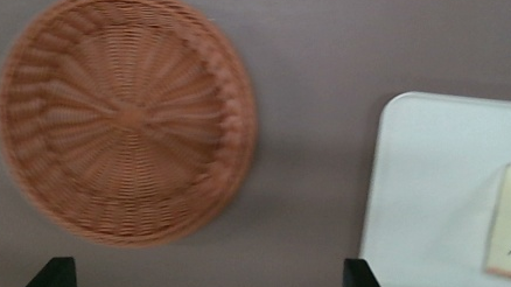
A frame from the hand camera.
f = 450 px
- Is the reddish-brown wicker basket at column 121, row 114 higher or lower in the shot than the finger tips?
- higher
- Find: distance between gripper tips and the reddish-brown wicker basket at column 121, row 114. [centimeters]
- 40.6 cm
